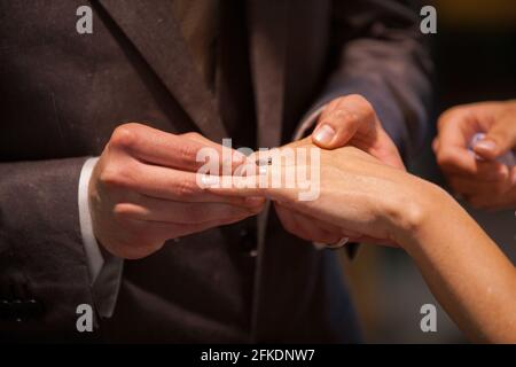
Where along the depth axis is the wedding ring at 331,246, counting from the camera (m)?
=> I'd estimate 0.584 meters.
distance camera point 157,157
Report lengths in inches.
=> 19.7 inches from the camera.
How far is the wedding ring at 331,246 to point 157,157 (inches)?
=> Around 5.6 inches, point to point.
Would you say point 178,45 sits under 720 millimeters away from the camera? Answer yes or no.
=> yes
